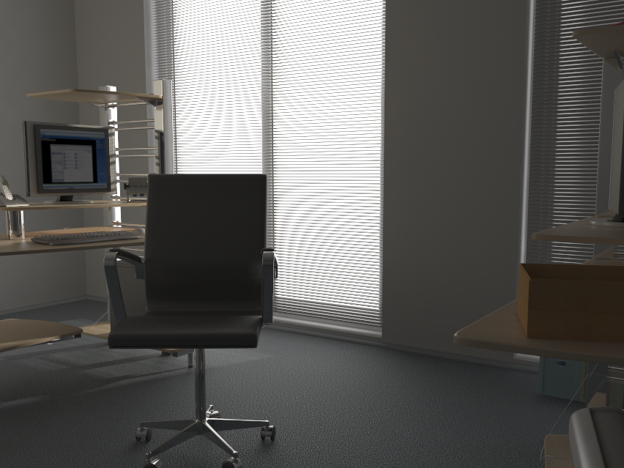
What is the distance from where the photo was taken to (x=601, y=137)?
238 cm

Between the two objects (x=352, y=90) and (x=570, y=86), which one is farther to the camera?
(x=352, y=90)

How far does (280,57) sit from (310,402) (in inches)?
92.8

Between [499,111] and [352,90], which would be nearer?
[499,111]

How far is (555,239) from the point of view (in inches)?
66.2

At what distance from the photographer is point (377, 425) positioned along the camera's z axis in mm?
2702

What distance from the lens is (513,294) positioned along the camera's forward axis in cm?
347

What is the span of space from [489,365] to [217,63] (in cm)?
282

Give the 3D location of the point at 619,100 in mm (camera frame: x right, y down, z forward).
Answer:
(829, -359, 1758)

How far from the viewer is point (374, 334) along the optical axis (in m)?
4.02

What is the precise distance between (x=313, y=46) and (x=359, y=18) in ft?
1.22

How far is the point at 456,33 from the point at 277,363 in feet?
6.72

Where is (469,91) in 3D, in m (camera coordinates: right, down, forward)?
(0.85, -0.77, 3.52)

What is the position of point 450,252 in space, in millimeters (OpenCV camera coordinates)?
(776, 103, 3647)

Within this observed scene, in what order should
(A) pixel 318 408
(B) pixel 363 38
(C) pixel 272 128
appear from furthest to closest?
(C) pixel 272 128, (B) pixel 363 38, (A) pixel 318 408

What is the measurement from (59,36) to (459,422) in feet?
14.0

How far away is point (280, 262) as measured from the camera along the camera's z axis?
14.5ft

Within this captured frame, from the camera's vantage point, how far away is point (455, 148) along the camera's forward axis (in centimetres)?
359

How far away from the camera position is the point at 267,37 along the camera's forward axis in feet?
14.5

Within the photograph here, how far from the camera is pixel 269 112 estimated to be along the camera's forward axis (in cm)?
447

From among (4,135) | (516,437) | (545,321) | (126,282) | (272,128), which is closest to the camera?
(545,321)

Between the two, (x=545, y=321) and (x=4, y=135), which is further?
(x=4, y=135)

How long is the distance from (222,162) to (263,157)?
1.02 feet
